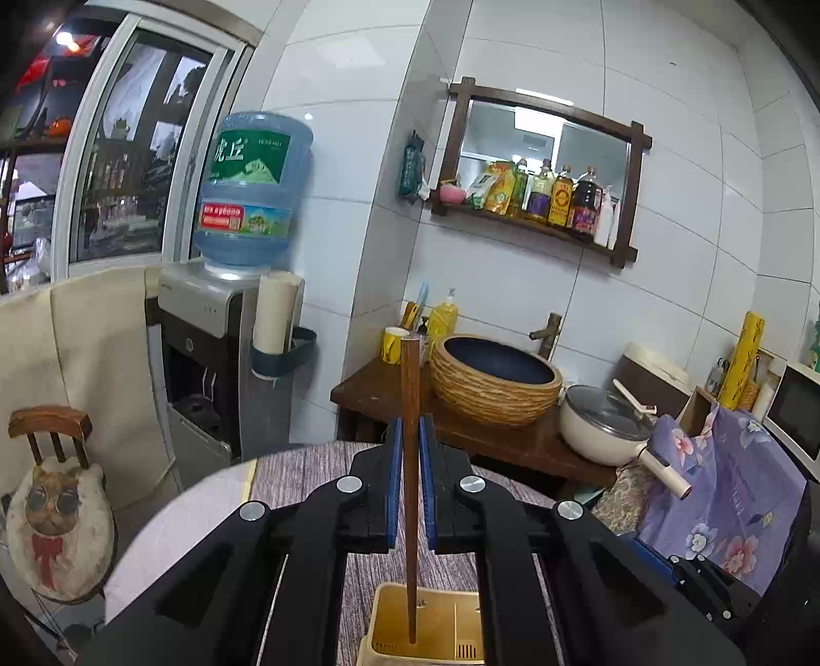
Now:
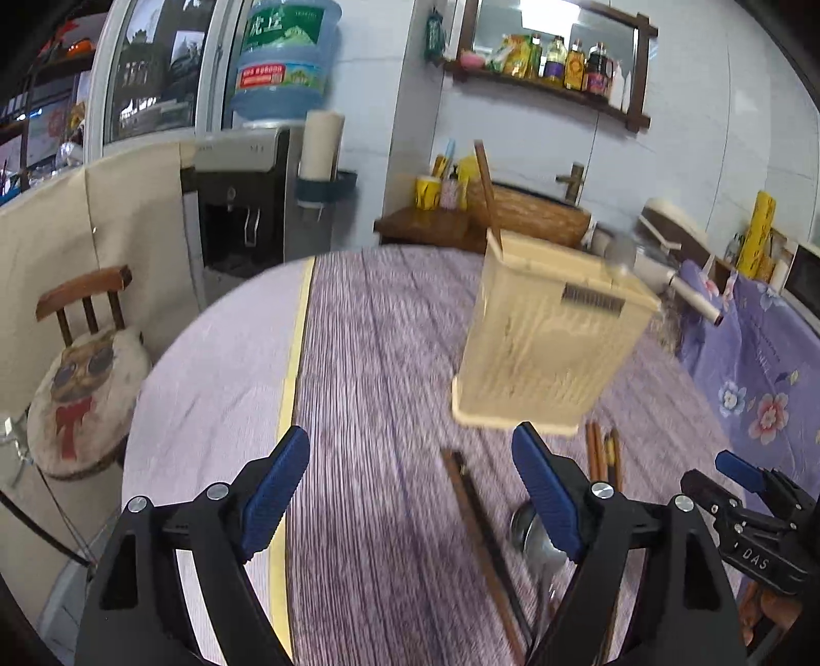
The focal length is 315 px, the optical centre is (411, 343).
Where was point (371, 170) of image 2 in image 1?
[331, 332]
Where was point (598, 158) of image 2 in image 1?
[578, 302]
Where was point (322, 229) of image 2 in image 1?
[281, 390]
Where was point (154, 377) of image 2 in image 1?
[117, 584]
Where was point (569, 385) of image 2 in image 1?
out of view
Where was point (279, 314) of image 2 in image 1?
hidden
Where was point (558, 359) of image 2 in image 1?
out of view
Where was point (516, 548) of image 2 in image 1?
out of view
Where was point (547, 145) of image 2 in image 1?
[525, 291]
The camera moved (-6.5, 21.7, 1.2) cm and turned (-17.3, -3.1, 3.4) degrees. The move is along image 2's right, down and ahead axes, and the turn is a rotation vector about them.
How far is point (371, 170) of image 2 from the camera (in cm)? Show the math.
In image 1: (331, 332)
Lens distortion: too large to triangulate
Estimated depth ≈ 78.9 cm
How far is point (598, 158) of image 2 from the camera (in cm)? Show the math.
In image 1: (578, 302)
Lens distortion: too large to triangulate
Estimated depth ≈ 84.9 cm
